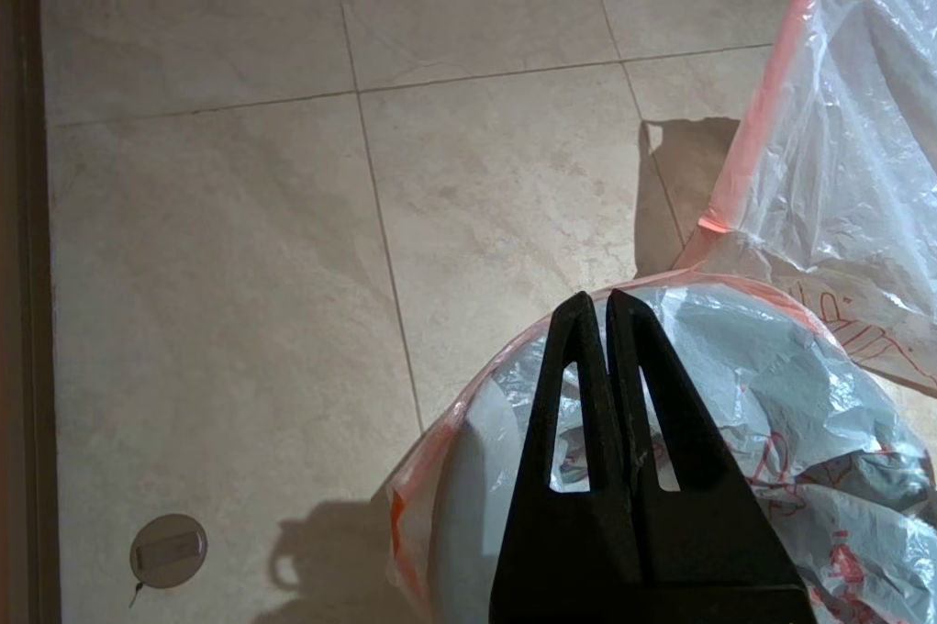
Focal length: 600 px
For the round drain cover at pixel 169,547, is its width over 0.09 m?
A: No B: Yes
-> A
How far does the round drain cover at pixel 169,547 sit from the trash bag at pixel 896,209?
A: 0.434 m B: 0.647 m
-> B
